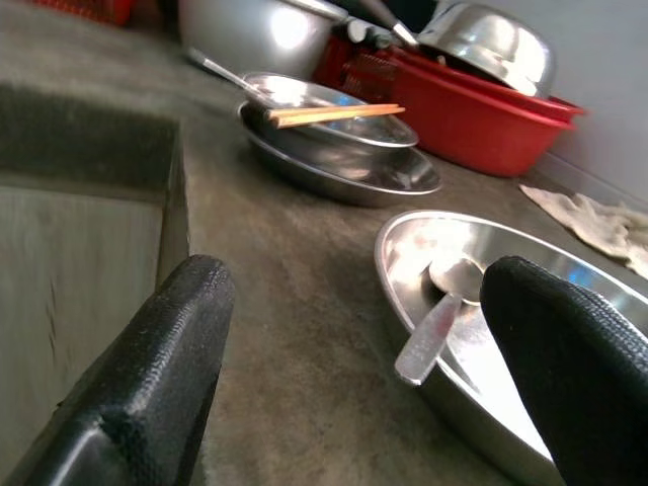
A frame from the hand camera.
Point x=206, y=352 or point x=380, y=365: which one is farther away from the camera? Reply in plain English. Probably point x=380, y=365.
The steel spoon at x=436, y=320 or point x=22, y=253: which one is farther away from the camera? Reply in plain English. Probably point x=22, y=253.
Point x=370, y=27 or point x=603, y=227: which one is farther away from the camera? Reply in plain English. Probably point x=370, y=27.
